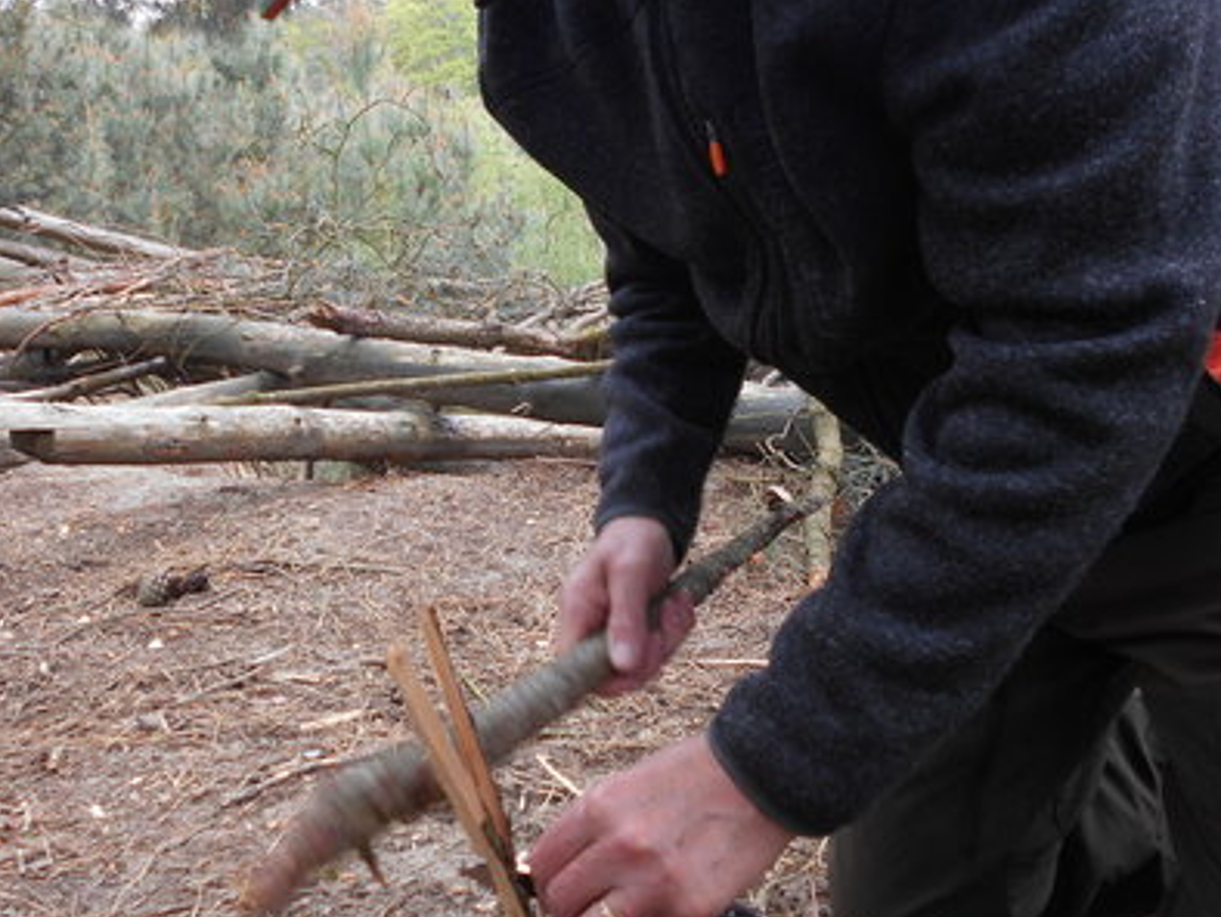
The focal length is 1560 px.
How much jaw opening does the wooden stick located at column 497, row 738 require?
I'd put it at 1.3 inches.
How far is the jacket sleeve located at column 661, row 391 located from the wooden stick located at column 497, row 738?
Somewhere around 12.6 inches.
